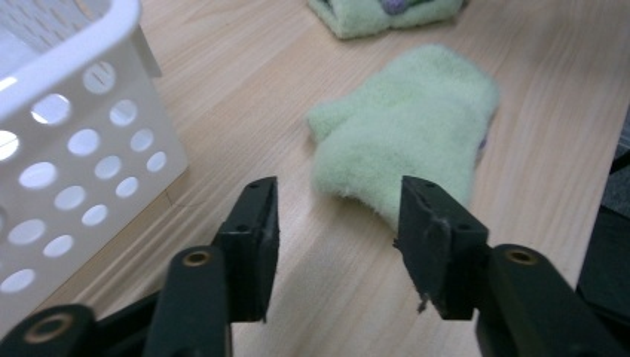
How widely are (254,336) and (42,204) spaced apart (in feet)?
0.274

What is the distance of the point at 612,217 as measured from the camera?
0.840 ft

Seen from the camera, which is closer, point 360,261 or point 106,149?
point 106,149

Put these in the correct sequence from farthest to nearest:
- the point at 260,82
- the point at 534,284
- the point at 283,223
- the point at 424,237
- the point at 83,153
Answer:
the point at 260,82, the point at 283,223, the point at 83,153, the point at 424,237, the point at 534,284

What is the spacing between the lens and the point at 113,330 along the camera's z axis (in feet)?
0.202

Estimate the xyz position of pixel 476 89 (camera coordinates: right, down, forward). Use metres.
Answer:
(0.085, -0.047, 0.170)

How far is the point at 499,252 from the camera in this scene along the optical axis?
0.217 ft

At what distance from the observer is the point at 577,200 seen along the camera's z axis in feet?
0.509

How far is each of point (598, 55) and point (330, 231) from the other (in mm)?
216

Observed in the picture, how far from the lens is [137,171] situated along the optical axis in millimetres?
126

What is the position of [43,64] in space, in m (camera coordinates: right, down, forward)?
(-0.063, -0.027, 0.075)

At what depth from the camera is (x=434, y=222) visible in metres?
0.075

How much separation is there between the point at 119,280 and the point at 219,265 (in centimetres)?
9.1

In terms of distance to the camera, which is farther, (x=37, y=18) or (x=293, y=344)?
(x=37, y=18)

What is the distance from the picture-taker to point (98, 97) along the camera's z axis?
0.311 ft

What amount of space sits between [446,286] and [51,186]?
0.115m

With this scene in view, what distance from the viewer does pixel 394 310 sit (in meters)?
0.128

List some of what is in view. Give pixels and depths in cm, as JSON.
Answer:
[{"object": "sock", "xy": [409, 137], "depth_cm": 13.7}]
